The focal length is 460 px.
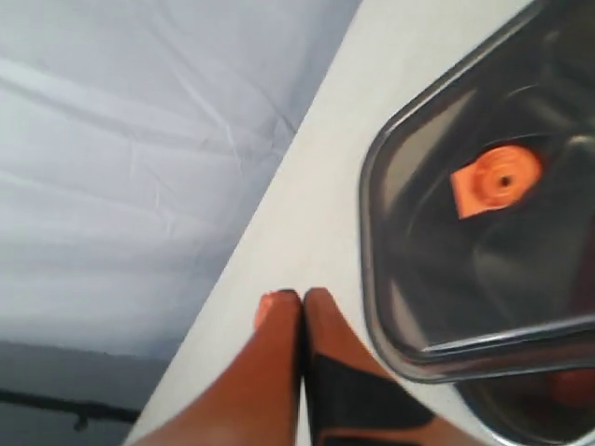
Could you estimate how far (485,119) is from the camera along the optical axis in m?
0.249

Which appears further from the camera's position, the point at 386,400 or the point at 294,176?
the point at 294,176

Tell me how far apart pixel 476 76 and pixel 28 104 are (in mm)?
503

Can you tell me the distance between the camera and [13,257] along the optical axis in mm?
622

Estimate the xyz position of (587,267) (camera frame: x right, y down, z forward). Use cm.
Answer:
(13.7, 2.1, 22.0)

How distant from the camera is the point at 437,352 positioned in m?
0.214

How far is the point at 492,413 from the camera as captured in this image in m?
0.187

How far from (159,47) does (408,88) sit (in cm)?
30.8

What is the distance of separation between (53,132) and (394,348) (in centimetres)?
50.5

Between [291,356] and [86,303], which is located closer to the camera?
[291,356]

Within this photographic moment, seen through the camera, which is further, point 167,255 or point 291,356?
point 167,255

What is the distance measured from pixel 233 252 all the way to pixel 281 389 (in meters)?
0.581

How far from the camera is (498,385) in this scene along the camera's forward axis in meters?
0.195

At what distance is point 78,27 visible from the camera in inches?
19.99

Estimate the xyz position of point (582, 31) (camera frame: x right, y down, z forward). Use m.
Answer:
(0.138, -0.093, 0.222)

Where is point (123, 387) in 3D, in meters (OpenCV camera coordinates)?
(-0.295, 0.280, 0.802)

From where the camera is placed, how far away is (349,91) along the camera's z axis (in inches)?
19.66

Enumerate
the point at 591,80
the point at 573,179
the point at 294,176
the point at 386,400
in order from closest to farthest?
the point at 386,400
the point at 591,80
the point at 573,179
the point at 294,176

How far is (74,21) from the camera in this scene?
1.652 ft

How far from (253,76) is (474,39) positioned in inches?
12.20

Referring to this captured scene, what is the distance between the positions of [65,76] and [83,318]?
36.2 cm

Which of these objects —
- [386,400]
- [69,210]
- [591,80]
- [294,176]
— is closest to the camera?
[386,400]

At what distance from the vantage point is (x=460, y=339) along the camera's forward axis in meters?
0.222
